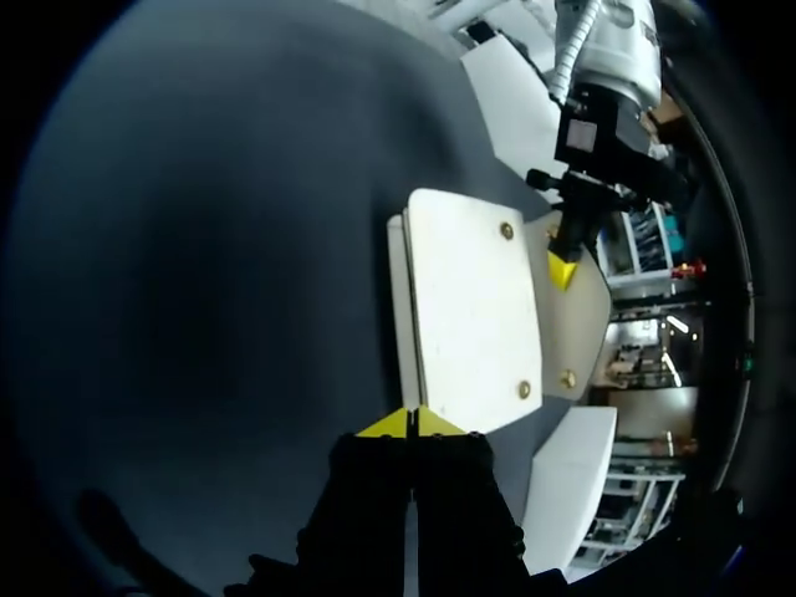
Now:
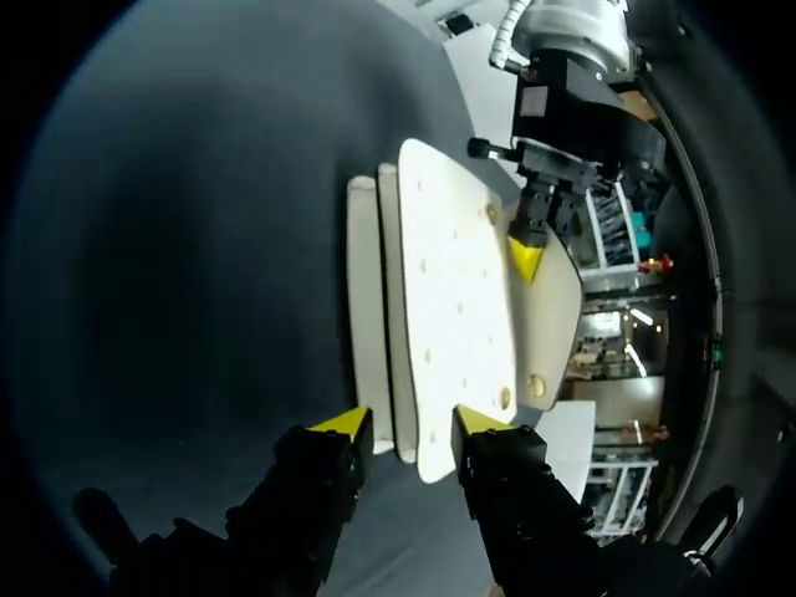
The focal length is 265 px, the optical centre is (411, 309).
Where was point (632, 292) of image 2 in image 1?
[666, 299]
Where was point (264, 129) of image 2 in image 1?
[298, 169]
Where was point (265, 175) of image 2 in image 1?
[302, 208]
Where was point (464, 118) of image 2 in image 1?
[483, 134]
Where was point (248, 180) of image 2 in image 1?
[288, 212]
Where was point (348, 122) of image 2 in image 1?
[368, 155]
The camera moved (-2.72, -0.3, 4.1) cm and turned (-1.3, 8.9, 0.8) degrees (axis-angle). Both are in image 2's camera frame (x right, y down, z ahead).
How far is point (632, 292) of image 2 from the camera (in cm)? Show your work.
Match in image 1: (666, 299)
Lens distortion: too large to triangulate
Depth by eye ≈ 173.4 cm
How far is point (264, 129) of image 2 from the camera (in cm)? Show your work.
Match in image 1: (298, 169)
Lens distortion: too large to triangulate
Depth by eye ≈ 11.8 cm
